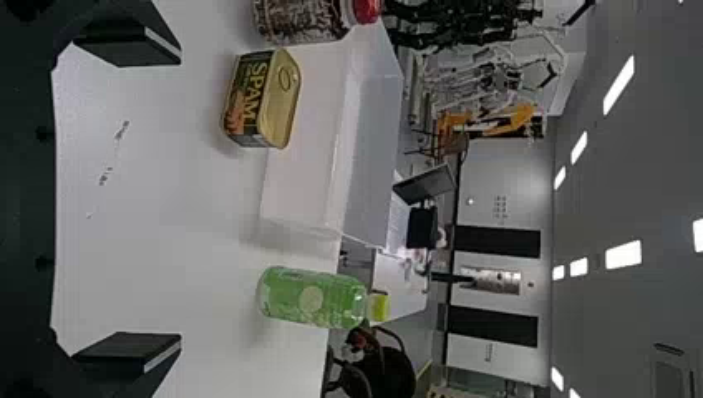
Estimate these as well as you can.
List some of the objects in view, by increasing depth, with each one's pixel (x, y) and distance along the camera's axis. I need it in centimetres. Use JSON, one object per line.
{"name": "spam can", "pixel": [262, 97], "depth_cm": 34.5}
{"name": "green plastic bottle", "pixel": [319, 299], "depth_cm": 40.2}
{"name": "white box", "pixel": [334, 179], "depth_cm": 61.9}
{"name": "computer monitor", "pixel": [436, 181], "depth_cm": 143.3}
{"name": "black office chair", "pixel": [383, 372], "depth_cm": 166.5}
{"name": "orange chair", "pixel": [445, 141], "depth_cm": 485.1}

